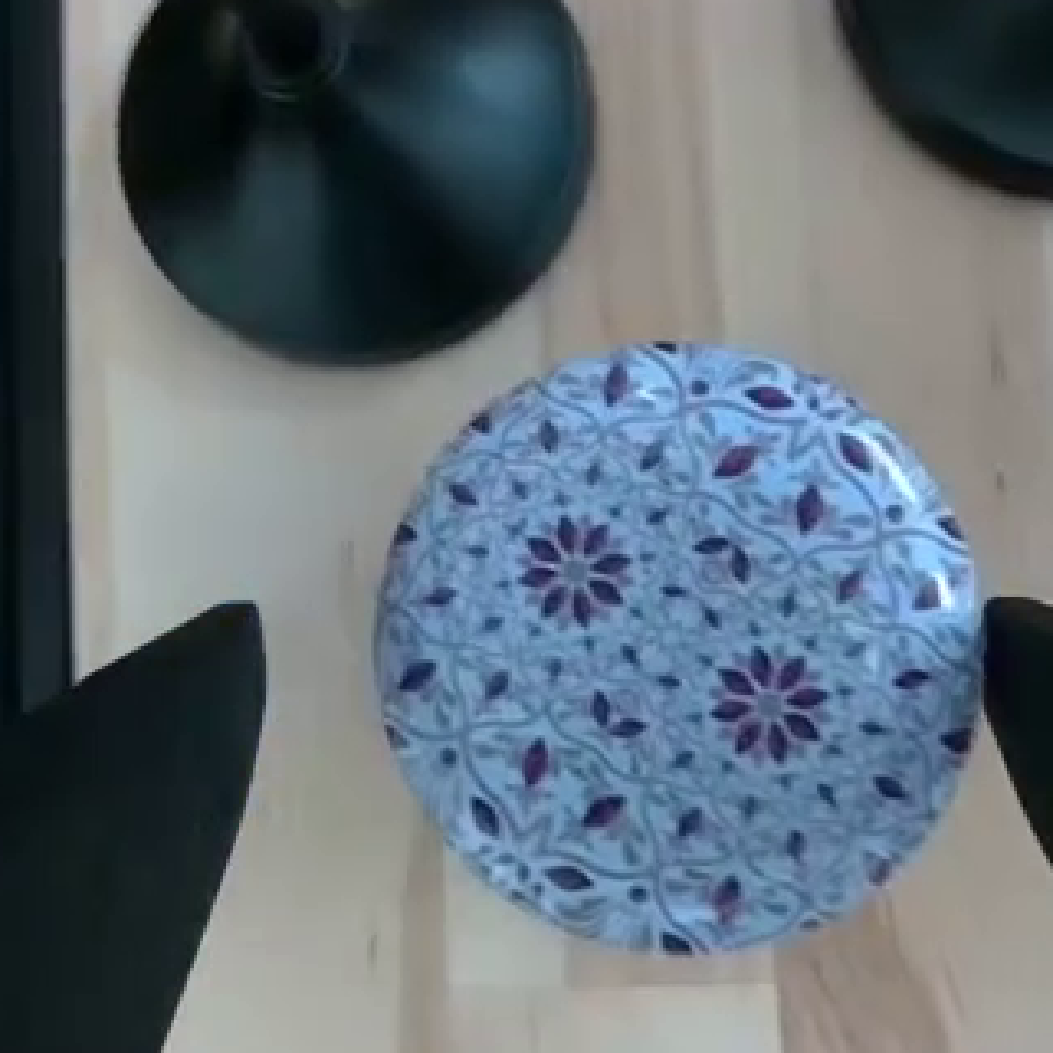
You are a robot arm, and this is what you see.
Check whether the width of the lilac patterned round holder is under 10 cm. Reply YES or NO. YES
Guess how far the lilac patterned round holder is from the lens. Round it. Its depth is about 10 cm.
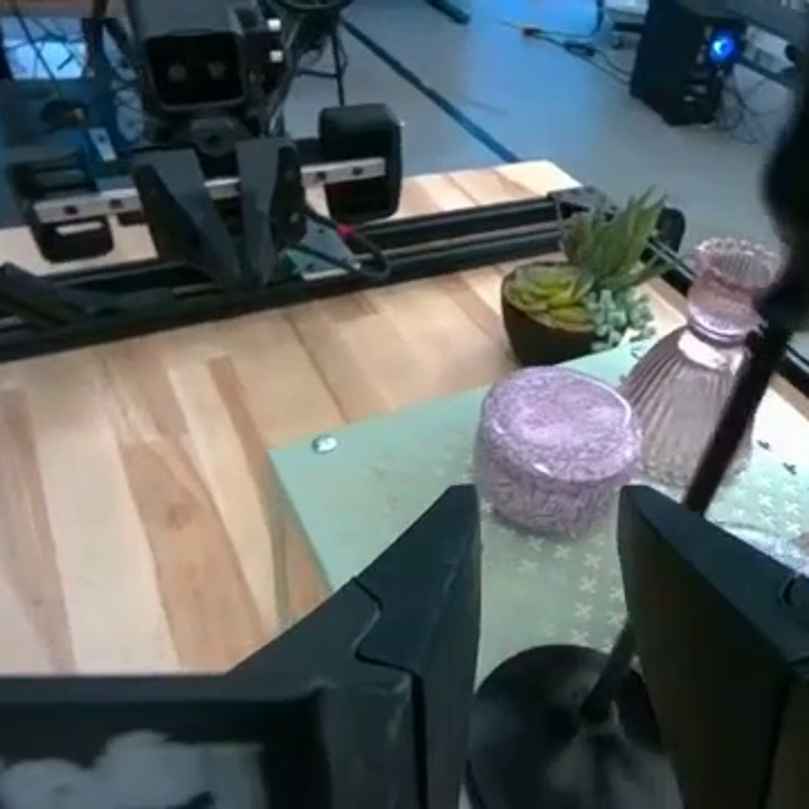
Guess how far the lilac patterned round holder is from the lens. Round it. Its depth is about 26 cm.
